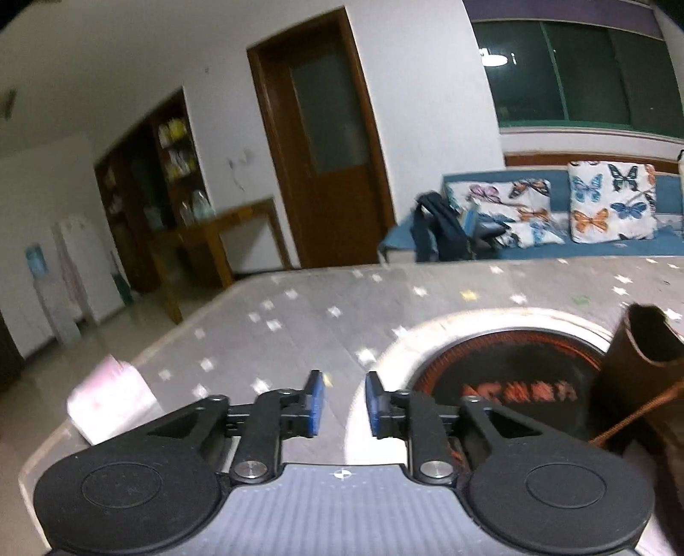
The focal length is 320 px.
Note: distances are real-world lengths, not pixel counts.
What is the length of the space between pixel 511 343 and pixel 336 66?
95.34 inches

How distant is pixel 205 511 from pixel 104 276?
4.30m

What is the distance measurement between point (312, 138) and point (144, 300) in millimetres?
2881

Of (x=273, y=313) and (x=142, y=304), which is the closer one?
(x=273, y=313)

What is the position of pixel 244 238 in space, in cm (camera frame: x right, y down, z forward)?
(-86.8, -54.7, 266.7)

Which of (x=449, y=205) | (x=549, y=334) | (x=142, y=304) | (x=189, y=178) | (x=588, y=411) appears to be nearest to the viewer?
(x=588, y=411)

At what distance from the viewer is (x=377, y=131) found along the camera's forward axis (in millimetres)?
1863

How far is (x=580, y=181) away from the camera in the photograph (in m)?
1.30

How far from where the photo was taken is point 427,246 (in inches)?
49.01

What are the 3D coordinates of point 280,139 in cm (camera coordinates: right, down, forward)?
(-48.0, -123.0, 217.5)

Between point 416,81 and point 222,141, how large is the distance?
1.66 metres

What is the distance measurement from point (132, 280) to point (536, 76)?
16.653 feet

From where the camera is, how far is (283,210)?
94.88 inches

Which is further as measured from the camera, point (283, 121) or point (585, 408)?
point (283, 121)

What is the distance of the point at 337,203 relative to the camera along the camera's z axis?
243.6 centimetres

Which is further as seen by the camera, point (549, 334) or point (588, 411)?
point (549, 334)

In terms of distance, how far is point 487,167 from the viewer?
5.617 feet

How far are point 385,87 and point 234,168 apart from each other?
1.42 metres

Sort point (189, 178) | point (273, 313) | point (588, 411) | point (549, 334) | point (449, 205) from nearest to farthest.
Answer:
point (588, 411) → point (549, 334) → point (273, 313) → point (449, 205) → point (189, 178)

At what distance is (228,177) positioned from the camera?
8.126 feet

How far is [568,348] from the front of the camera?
0.911 ft

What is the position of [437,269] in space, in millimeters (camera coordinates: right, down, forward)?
(168, -54, 548)

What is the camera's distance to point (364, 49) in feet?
5.27
